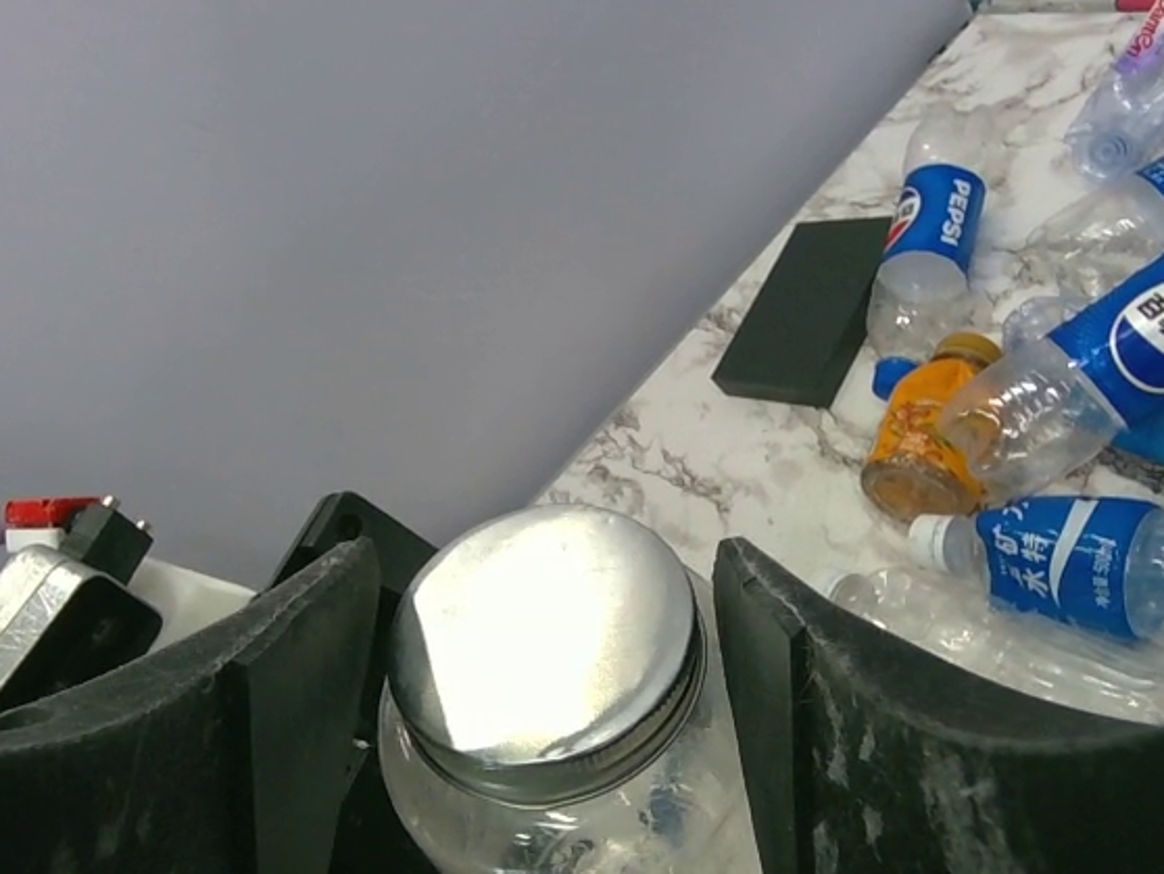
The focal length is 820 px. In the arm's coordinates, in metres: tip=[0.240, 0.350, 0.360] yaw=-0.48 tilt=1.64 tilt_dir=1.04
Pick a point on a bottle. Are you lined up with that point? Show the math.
Bottle: pixel (1033, 416)
Spot straight below the gripper: (541, 559)
Error right in the image ≈ 0.092 m
Error up in the image ≈ 0.196 m
Image right, in the arm's axes = (cos(yaw), sin(yaw)) = (cos(-0.48), sin(-0.48)) = (0.887, -0.462)
Image up, in the arm's axes = (-sin(yaw), cos(yaw)) = (0.462, 0.887)
Move = error right × image right + error up × image up = 0.092 × (0.887, -0.462) + 0.196 × (0.462, 0.887) = (0.172, 0.131) m
New position = tip + move = (0.240, 0.350) + (0.172, 0.131) = (0.412, 0.481) m
Distance to move = √(0.172² + 0.131²) = 0.216 m
Lined up (within 0.02 m)? 0.216 ≥ 0.02, so no
